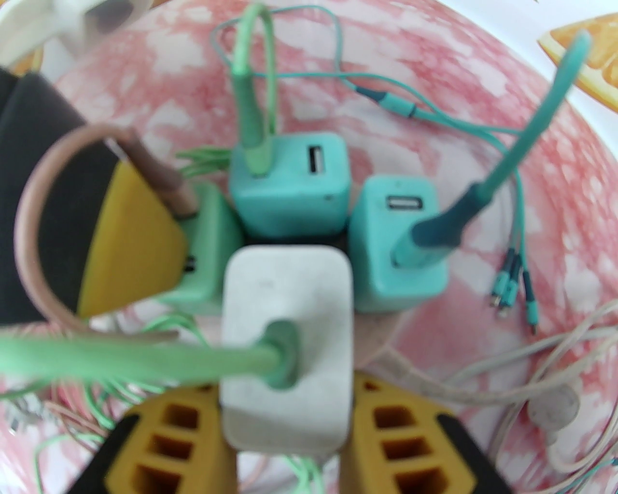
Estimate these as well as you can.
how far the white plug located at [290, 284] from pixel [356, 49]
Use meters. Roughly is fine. 0.23 meters
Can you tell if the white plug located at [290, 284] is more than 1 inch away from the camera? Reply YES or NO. YES
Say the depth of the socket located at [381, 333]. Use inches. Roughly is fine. 5 inches
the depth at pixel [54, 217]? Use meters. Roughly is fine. 0.05 meters
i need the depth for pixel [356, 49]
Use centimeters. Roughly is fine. 23 centimeters
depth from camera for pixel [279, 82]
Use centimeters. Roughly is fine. 22 centimeters
